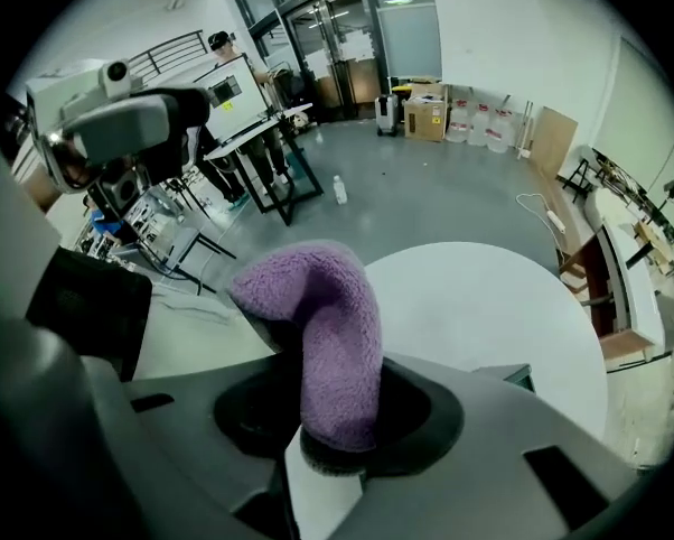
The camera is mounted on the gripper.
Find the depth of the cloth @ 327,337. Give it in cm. 7.3 cm.
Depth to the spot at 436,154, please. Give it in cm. 151.6 cm.
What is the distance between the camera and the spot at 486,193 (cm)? 107.8 cm.
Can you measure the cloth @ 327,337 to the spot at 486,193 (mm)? 1764 mm.
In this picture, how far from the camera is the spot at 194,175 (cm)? 320.0 cm.
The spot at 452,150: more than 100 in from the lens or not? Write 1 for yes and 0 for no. 0
